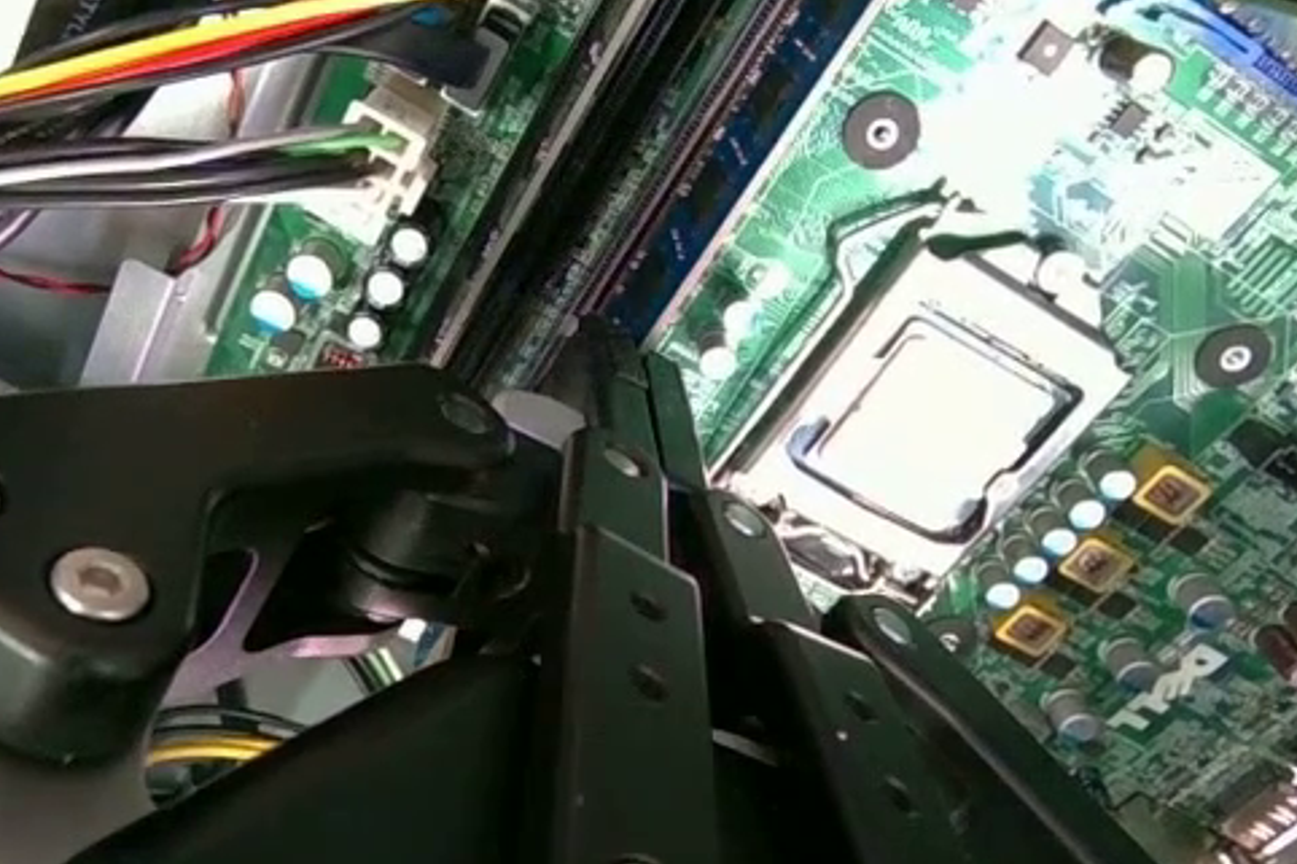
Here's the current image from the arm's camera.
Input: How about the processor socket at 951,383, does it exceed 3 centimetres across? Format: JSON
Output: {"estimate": true}
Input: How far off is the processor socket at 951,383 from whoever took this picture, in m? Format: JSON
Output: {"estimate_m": 0.183}
